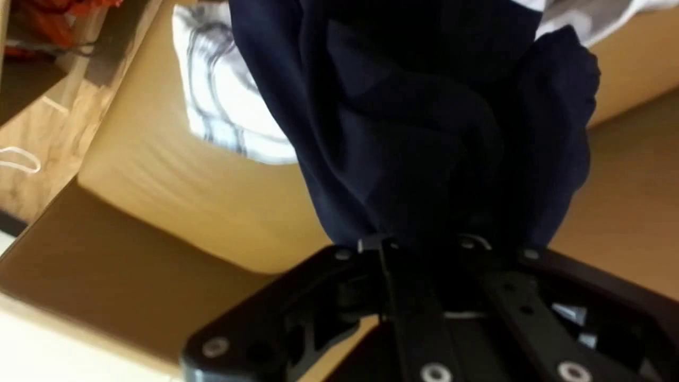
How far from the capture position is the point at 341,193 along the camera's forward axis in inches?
5.81

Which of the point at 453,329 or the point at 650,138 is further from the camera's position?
the point at 650,138

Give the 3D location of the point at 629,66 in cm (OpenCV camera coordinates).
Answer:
(32.8, -14.4, 44.6)

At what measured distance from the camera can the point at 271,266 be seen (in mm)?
934

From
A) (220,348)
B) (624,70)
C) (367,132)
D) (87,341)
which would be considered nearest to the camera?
(220,348)

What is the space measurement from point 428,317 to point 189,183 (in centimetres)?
72.2

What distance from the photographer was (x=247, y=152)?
447 millimetres

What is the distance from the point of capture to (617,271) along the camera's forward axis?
16.72 inches

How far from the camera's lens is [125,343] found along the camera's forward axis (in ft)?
2.68

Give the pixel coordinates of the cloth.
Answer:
(403, 133)

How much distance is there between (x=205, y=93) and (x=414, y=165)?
34.3 centimetres

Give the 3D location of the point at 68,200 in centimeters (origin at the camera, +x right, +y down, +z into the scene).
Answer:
(-59.7, 1.9, 84.6)

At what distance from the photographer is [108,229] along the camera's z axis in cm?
88.0

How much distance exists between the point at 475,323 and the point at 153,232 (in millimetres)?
977

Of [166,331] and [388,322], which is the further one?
[166,331]

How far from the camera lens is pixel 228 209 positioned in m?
0.78

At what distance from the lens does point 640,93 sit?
0.47 m
